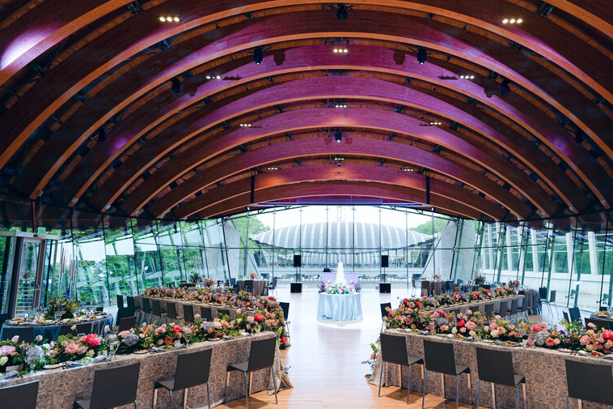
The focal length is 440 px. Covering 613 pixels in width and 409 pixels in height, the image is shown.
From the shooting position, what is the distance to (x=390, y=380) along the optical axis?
752 cm

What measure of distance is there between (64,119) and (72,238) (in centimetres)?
477

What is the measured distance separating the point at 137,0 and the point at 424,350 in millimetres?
7979

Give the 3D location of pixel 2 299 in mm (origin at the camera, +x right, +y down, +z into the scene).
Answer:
(-7470, 2341, 11714)

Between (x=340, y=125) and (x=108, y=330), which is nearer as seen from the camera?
(x=108, y=330)

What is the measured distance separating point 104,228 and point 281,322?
10.9 meters

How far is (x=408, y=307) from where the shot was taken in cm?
815

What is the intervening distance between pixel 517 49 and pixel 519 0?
5.72 feet

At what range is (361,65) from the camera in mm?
11164

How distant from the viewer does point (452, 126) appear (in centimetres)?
1527

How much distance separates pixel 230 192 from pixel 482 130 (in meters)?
12.8

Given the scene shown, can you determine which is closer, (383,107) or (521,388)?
(521,388)

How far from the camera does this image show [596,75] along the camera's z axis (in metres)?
8.61

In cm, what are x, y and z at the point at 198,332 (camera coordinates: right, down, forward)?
(-160, 193, 689)

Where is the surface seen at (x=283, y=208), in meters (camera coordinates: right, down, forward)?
(-1.29, 0.24, 26.90)

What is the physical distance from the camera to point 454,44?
9414 millimetres

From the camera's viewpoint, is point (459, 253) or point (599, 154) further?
point (459, 253)

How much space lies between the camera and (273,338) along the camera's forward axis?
23.4ft

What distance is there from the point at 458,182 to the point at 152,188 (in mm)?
14020

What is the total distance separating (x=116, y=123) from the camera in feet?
44.9

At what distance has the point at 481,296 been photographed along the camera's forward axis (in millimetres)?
13070

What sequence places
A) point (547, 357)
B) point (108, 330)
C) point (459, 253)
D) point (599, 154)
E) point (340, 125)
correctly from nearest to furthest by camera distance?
point (547, 357) < point (108, 330) < point (599, 154) < point (340, 125) < point (459, 253)

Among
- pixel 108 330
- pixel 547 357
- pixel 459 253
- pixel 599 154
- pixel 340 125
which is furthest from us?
pixel 459 253
